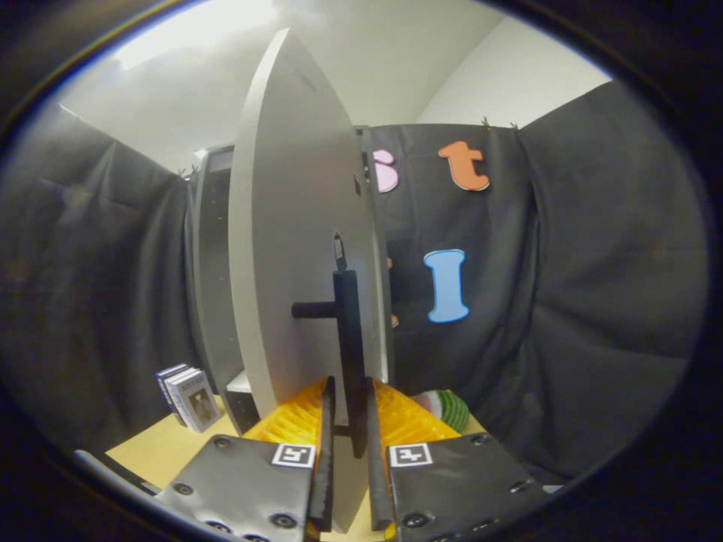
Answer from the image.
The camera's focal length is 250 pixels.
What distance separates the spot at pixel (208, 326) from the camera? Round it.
About 42 cm.

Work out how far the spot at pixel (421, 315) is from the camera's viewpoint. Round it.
About 88 cm.

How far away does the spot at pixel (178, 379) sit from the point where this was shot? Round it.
About 54 cm.

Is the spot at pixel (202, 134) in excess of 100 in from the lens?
No.

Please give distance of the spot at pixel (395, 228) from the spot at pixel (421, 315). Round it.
About 38 cm.

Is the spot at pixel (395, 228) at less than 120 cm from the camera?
Yes.

